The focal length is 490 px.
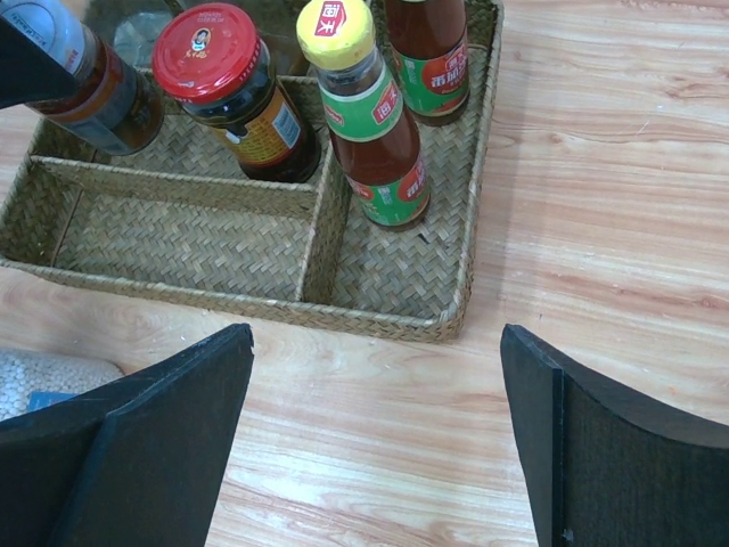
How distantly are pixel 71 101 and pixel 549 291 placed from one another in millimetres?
330

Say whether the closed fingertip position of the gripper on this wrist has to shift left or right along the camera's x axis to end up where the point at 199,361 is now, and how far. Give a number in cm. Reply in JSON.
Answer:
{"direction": "left", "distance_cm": 4.1}

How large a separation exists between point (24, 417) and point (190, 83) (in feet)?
0.797

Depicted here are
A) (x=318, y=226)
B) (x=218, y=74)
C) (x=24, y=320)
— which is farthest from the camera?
(x=24, y=320)

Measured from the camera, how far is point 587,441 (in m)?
0.082

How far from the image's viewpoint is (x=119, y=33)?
420 millimetres

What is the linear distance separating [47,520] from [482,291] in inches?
12.31

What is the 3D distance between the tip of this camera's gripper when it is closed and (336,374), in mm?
217

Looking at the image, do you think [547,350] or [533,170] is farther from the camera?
[533,170]

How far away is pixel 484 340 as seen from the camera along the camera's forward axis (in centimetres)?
34.2

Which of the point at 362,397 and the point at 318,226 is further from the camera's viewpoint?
the point at 362,397

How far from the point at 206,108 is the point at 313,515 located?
0.272 metres

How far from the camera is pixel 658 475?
0.059 metres

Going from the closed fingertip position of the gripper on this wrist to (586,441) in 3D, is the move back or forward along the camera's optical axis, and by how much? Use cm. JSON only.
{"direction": "back", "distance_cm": 6.7}

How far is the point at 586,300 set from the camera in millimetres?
334

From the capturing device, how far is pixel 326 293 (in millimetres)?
362

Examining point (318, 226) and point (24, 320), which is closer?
point (318, 226)

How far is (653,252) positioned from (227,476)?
13.48 inches

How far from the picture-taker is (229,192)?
368mm

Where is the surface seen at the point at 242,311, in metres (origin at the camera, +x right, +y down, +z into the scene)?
(-0.089, 0.028, 0.365)

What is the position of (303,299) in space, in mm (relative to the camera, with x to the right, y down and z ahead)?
(-39, 17, 321)

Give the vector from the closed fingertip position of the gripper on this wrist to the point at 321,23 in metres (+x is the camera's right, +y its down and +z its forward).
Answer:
(-0.021, -0.123, 0.055)

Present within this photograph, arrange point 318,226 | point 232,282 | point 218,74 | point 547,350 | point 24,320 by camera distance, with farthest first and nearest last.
point 24,320 → point 232,282 → point 318,226 → point 218,74 → point 547,350

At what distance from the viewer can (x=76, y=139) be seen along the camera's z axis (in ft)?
1.430

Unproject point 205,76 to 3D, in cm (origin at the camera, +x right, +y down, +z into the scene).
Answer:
(-8.9, -11.1, 28.0)

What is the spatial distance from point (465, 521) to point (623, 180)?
26.5cm

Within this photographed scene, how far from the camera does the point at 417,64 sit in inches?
12.67
